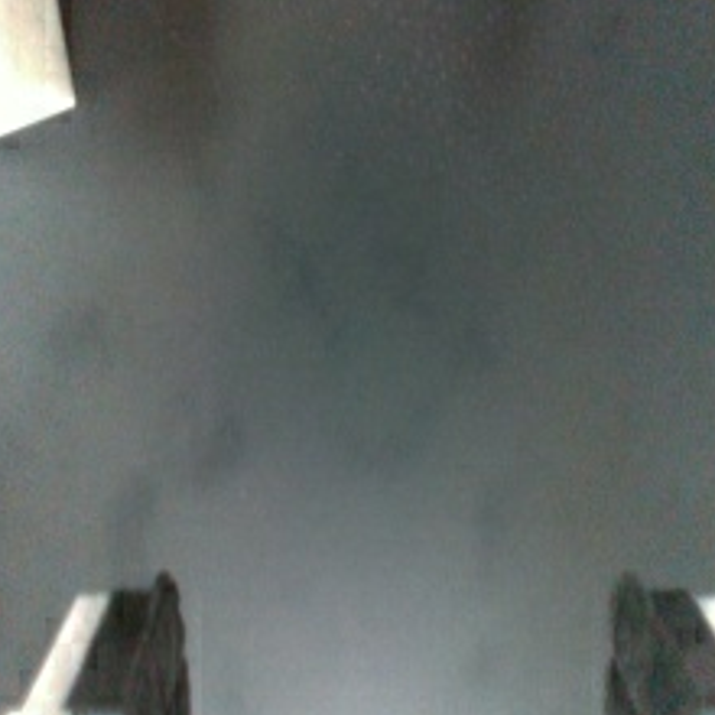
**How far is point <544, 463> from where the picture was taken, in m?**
0.15

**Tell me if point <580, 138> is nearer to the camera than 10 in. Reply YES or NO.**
YES.

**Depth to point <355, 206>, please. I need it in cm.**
13

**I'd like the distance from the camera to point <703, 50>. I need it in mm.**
134

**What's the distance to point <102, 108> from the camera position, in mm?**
128

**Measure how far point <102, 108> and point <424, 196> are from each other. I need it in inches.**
3

